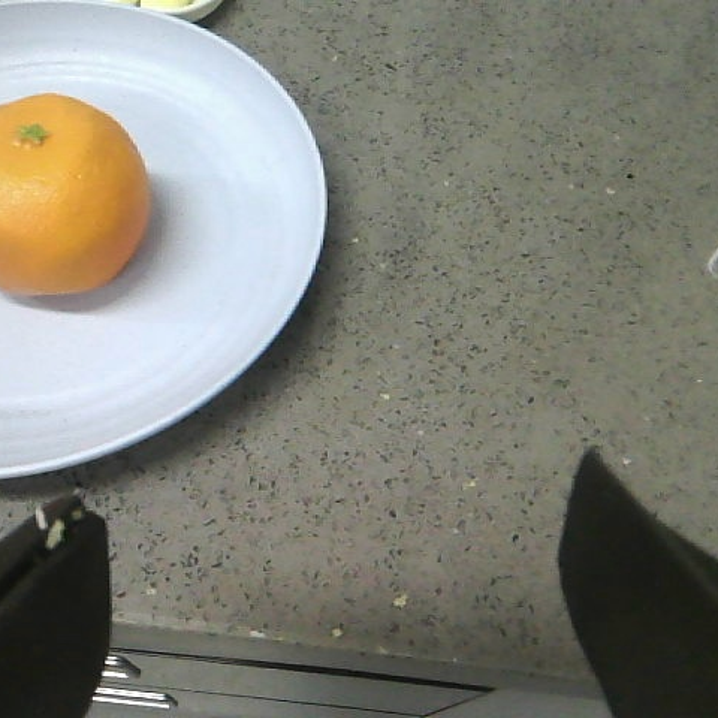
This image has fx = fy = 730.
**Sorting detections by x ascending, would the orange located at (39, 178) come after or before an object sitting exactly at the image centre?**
Before

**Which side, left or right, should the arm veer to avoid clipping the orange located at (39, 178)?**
Right

